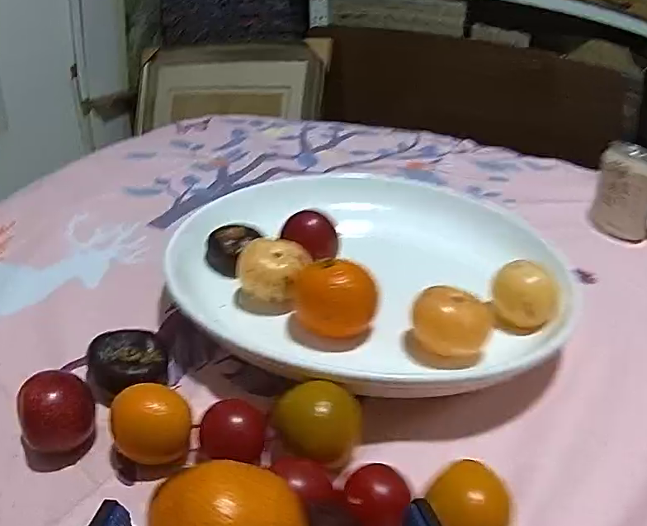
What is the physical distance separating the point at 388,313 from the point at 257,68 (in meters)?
1.335

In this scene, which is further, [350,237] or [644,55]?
[644,55]

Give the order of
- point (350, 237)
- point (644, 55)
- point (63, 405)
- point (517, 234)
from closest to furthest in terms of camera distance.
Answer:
point (63, 405) → point (517, 234) → point (350, 237) → point (644, 55)

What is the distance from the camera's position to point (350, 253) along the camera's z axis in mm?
367

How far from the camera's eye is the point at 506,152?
2.171 ft

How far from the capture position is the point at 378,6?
136.5cm

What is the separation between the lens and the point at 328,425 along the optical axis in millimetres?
190

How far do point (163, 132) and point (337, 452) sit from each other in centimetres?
64.5

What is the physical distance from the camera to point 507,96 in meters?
1.274

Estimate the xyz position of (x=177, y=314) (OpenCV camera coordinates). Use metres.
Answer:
(-0.088, 0.030, 0.298)

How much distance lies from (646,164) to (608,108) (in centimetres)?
92.5

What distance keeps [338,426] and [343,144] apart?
20.02 inches

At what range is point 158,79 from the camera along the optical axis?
5.164 ft

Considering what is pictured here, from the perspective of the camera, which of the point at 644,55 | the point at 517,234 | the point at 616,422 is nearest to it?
the point at 616,422

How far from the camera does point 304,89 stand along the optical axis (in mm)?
1427

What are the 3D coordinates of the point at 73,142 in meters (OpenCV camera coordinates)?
(-0.784, -0.428, 1.485)

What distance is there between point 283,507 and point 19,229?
15.74 inches

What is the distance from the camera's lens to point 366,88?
1405 mm

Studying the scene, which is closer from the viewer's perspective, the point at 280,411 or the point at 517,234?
the point at 280,411

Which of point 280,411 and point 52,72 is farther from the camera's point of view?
point 52,72

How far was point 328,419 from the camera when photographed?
0.191 meters

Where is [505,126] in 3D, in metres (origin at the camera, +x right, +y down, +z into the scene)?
(0.494, -0.389, 1.300)

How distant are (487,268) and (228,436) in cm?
23.6
